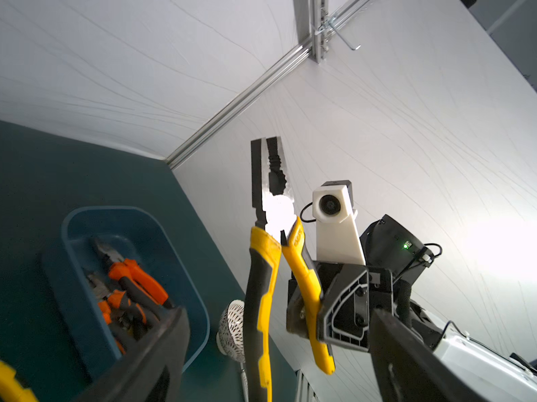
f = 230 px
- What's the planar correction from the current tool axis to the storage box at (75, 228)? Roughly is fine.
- left 28 cm, down 9 cm
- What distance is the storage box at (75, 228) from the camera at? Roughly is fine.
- 31 cm
